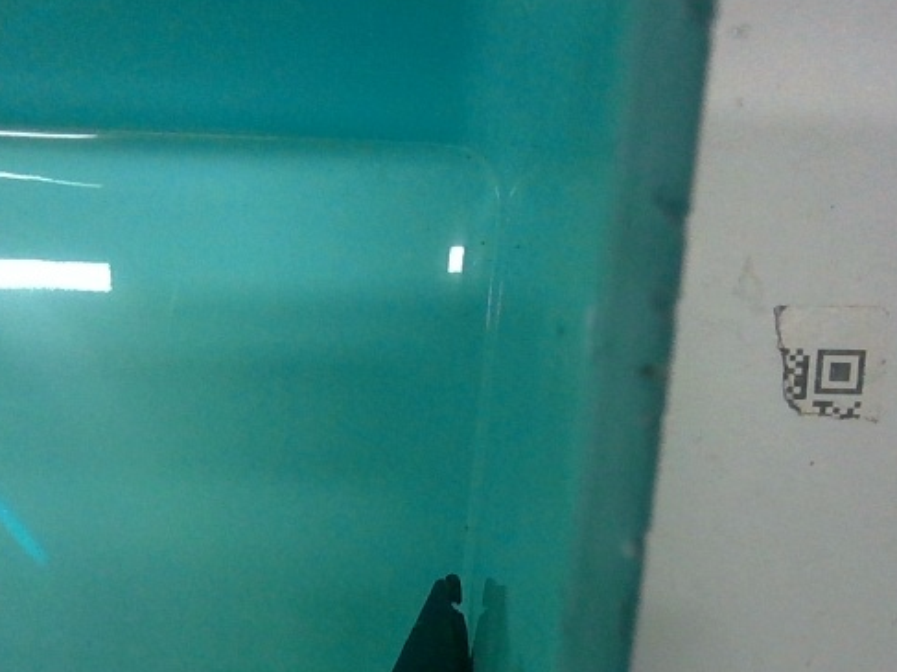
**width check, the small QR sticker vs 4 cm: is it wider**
No.

